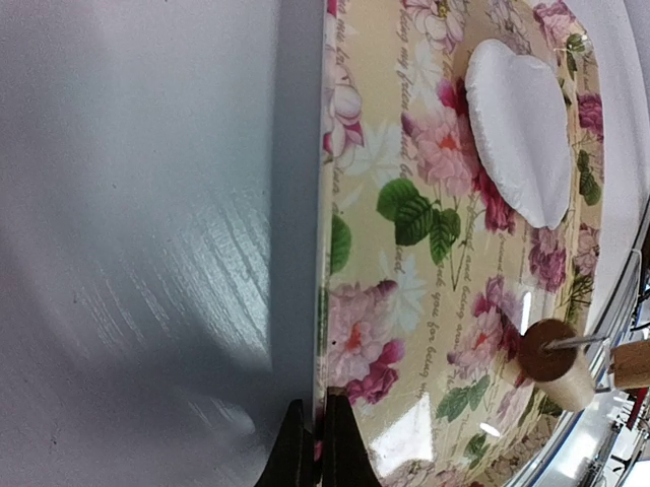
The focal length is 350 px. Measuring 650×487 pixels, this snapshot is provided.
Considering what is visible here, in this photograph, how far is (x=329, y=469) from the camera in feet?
0.21

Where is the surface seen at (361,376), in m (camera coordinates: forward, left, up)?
(0.103, -0.014, -0.044)

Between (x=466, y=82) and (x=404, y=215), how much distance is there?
5.7 centimetres

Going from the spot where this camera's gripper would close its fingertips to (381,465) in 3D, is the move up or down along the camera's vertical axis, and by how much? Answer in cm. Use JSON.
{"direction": "down", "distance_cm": 3.9}

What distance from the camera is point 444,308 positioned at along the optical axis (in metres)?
0.12

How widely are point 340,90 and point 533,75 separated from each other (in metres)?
0.10

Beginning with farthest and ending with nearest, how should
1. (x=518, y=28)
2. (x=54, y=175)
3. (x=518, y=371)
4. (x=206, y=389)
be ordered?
(x=518, y=371)
(x=518, y=28)
(x=206, y=389)
(x=54, y=175)

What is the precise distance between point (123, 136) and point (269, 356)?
0.07 metres

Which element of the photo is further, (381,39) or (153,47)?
(381,39)

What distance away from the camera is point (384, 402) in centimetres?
11.0

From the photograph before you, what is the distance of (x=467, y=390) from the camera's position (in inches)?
5.27

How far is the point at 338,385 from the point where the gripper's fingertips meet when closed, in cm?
1.1

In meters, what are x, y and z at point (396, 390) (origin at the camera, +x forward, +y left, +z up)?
(0.112, -0.028, -0.054)

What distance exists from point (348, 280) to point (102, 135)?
0.242ft

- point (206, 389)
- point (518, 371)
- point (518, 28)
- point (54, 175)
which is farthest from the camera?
point (518, 371)

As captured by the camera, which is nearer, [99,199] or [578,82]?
[99,199]

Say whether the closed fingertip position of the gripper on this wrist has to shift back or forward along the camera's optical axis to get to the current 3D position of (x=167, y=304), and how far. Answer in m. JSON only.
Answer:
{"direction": "back", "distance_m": 0.017}

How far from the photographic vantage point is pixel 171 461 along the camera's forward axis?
0.260 feet

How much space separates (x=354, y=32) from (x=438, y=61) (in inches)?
1.41

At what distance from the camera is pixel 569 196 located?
0.16m

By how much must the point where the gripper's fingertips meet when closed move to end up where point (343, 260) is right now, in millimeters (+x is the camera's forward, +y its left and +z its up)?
(1, -7, 46)

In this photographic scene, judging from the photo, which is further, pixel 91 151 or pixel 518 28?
pixel 518 28

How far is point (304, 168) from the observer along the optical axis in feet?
0.29

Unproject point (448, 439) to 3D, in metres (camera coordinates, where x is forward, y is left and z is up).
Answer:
(0.135, -0.061, -0.095)

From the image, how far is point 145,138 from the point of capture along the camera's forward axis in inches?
2.74

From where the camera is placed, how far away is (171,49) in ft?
0.23
